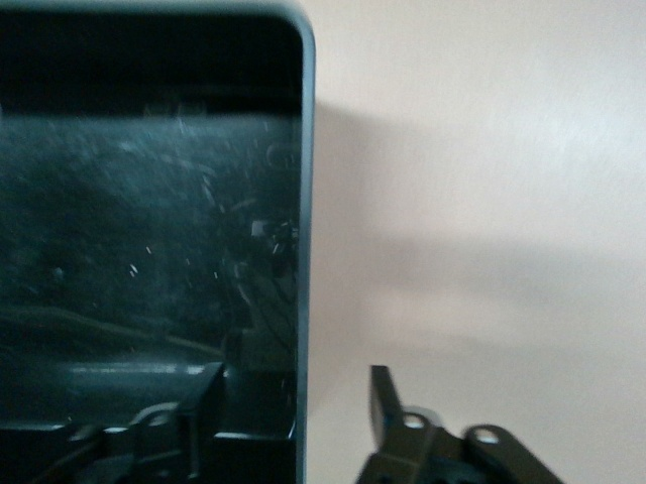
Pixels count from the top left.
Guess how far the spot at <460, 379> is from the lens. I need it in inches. 9.5
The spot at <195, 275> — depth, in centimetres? 23.1
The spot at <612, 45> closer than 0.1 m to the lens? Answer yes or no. no
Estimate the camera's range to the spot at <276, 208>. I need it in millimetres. 221
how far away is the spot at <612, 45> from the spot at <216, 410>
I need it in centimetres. 25.7
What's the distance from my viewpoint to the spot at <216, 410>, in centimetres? 14.7
